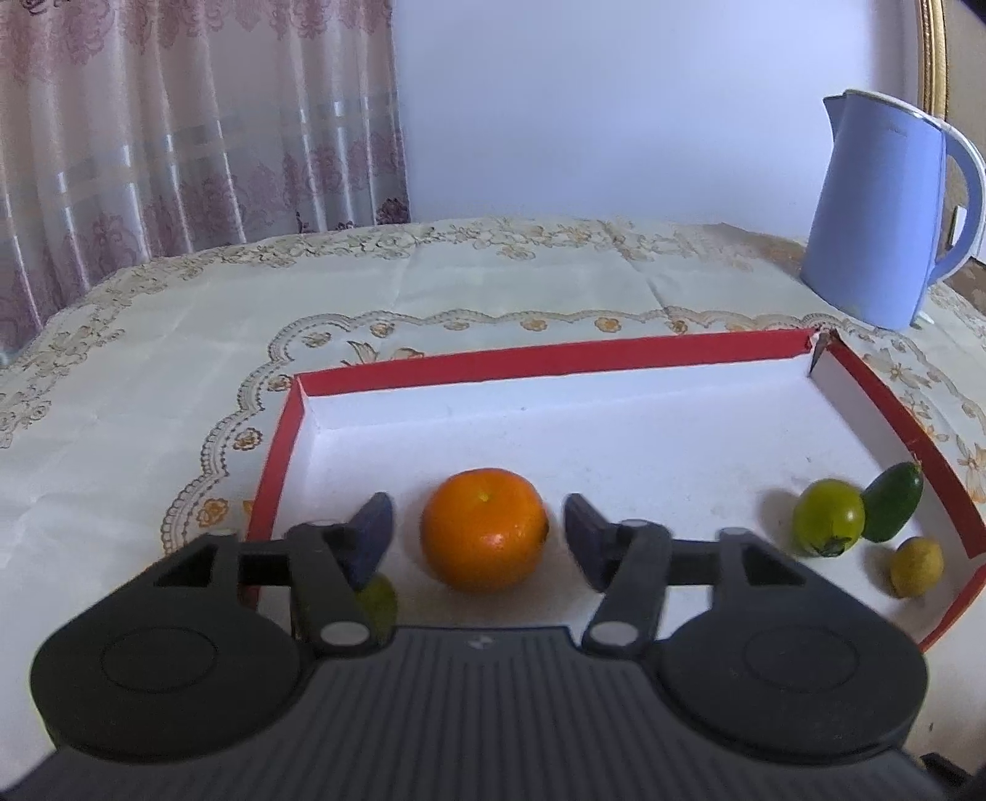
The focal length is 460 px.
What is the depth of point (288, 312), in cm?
34.2
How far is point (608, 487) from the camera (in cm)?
19.1
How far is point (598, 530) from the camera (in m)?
0.105
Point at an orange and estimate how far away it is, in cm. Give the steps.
Location: (484, 530)
Edge pixels: (420, 531), (548, 531)
Size in the image = 548 - 420 = 128 px
Real size ≈ 4.3 cm
Distance from the camera = focal length × real size / size in the image = 460 × 4.3 / 128 = 15.5 cm
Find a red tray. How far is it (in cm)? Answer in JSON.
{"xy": [555, 361], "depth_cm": 22.3}
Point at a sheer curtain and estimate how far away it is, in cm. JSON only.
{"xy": [185, 124], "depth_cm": 60.6}
